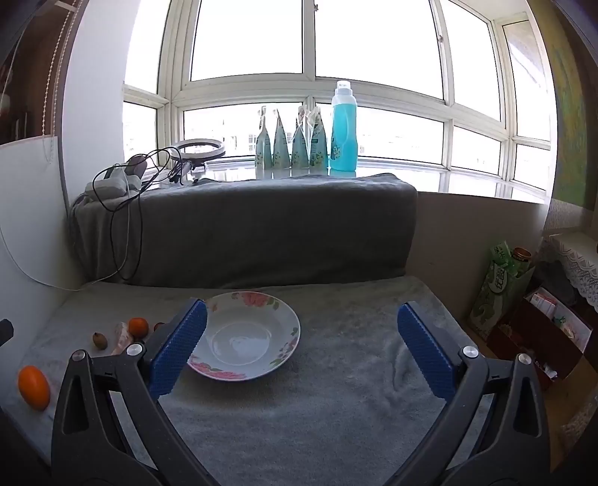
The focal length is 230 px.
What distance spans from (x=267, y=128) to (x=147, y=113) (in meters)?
0.647

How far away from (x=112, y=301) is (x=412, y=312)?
53.8 cm

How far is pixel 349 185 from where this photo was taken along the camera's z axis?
1.388ft

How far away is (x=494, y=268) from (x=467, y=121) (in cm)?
118.0

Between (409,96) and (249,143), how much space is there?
0.939 m

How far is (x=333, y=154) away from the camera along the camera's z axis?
0.730 meters

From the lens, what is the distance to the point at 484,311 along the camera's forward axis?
53.1 centimetres

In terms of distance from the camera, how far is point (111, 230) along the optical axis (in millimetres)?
385

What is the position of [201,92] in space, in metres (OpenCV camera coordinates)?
(-0.492, -0.720, 0.914)

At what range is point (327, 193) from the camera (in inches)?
16.43

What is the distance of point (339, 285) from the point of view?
0.455 metres

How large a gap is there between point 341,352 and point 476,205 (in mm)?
500

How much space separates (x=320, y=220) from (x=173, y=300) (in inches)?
12.95

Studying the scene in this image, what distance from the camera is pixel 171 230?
1.334 ft

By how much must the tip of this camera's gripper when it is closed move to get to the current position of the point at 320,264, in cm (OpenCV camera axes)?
(4.0, 2.0, 33.8)

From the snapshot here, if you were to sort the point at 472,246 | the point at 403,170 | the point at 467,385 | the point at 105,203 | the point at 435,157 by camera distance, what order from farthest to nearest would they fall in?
the point at 435,157, the point at 403,170, the point at 472,246, the point at 105,203, the point at 467,385

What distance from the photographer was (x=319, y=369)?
0.886 feet

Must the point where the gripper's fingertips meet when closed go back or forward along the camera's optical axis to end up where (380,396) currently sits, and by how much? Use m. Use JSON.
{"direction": "forward", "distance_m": 0.089}

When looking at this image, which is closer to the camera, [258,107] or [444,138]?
[258,107]

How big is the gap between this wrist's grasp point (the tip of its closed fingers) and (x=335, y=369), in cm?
20.3

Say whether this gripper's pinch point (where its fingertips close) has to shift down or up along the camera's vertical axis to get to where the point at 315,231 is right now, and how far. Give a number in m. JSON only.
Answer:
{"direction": "up", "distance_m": 0.047}

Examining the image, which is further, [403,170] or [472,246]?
[403,170]

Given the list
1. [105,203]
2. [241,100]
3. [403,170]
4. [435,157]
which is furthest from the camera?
[435,157]

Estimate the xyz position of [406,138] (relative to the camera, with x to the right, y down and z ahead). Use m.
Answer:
(0.625, -0.578, 1.167)

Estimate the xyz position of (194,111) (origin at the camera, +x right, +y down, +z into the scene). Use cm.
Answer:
(-55.5, -65.7, 99.4)

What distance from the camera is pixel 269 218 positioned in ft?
1.387
